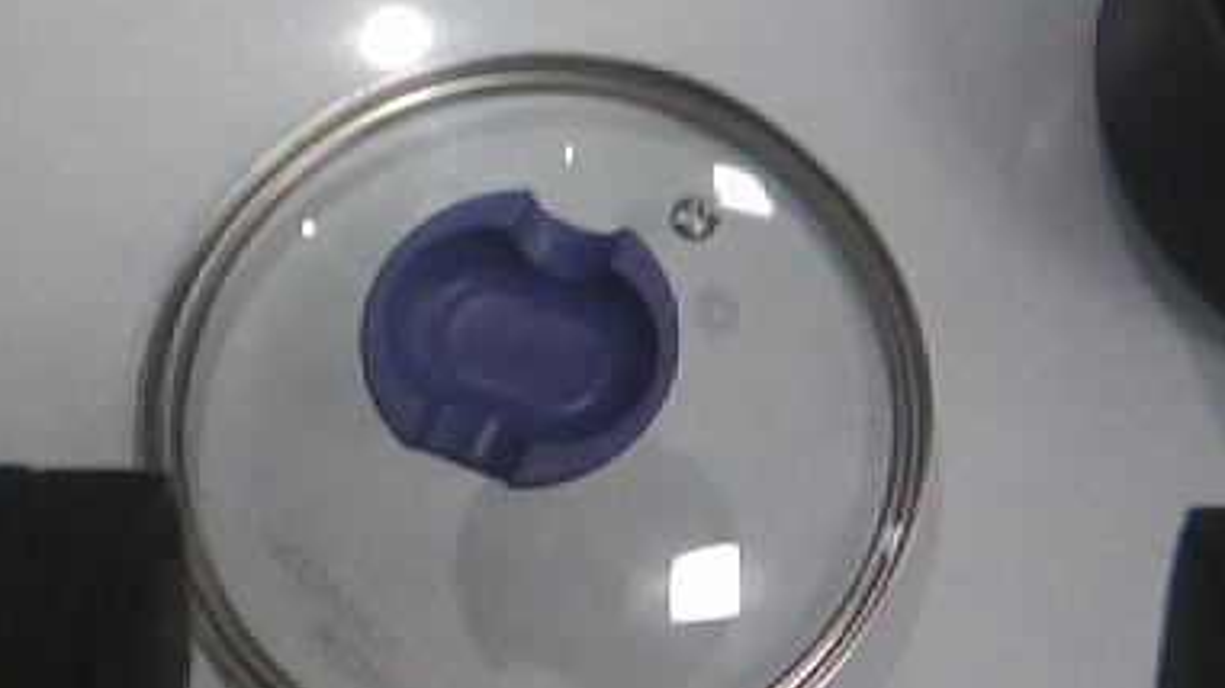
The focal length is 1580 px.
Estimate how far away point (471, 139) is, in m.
0.374
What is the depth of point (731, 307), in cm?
36.2
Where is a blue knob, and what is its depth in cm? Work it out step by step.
Pixel: (519, 332)
Endpoints: (375, 286), (668, 393)
Size in the image = √((668 − 375)² + (393 − 286)²) = 312 px
Real size ≈ 6.0 cm
Distance = focal length × real size / size in the image = 1580 × 6.0 / 312 = 30.4 cm
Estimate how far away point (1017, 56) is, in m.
0.386
